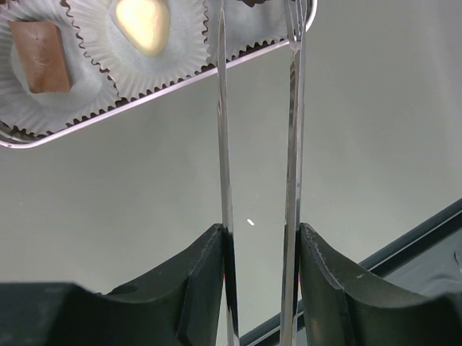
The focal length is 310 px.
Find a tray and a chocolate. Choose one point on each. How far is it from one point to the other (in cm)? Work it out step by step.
Tray: at (11, 138), depth: about 15.5 cm
Chocolate: at (37, 40), depth: about 16.2 cm
Gap across the image: about 5.4 cm
Depth gap = 16.2 - 15.5 = 0.7 cm
Distance = sqrt(gap across the image^2 + depth gap^2) = sqrt(5.4^2 + 0.7^2) = 5.4 cm
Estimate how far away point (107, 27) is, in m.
0.171
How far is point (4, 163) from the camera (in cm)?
20.3
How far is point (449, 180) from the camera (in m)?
0.316
